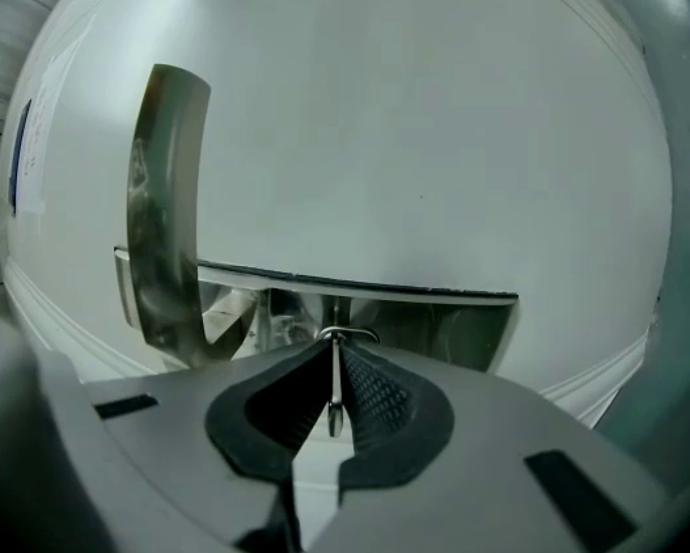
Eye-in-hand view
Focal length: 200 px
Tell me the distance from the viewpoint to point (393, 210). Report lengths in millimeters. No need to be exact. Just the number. 103
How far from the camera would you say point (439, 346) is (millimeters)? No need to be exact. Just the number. 126
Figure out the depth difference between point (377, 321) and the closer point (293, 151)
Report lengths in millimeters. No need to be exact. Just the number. 27
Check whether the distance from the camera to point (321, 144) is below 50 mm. no
